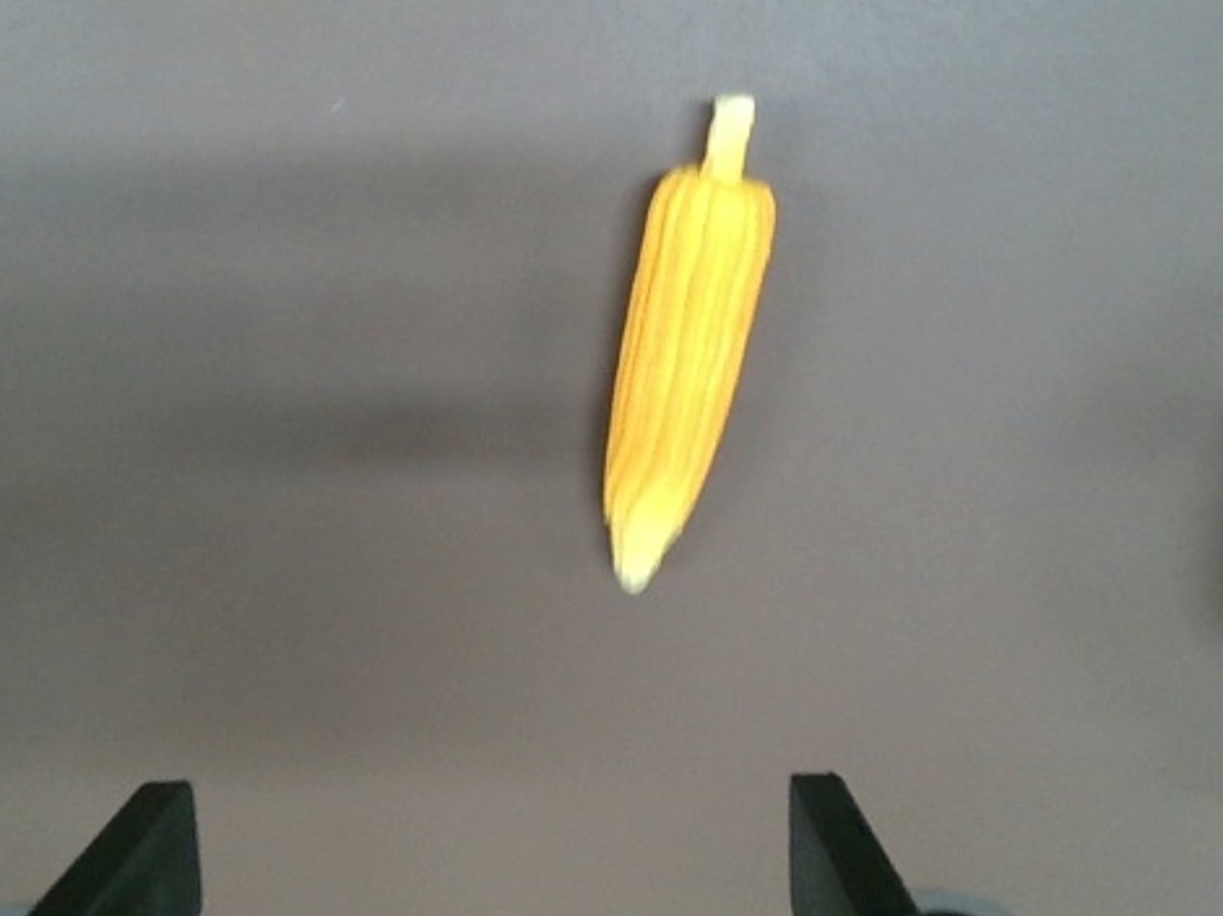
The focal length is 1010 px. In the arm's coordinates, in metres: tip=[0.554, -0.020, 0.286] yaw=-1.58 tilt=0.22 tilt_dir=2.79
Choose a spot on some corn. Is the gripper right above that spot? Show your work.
Corn: at (690, 368)
Going straight down, the gripper lands at: (580, 351)
Error right in the picture ≈ 0.045 m
Error up in the picture ≈ 0.004 m
Picture right, in the arm's axes = (cos(yaw), sin(yaw)) = (cos(-1.58), sin(-1.58)) = (-0.009, -1.000)
Picture up, in the arm's axes = (-sin(yaw), cos(yaw)) = (1.000, -0.009)
Move = error right * picture right + error up * picture up = 0.045 * (-0.009, -1.000) + 0.004 * (1.000, -0.009) = (0.004, -0.045) m
Goal = tip + move = (0.554, -0.020) + (0.004, -0.045) = (0.558, -0.065) m
Length of the move = sqrt(0.004^2 + (-0.045)^2) = 0.045 m
Lined up (within 0.02 m)? 0.045 >= 0.02, so no
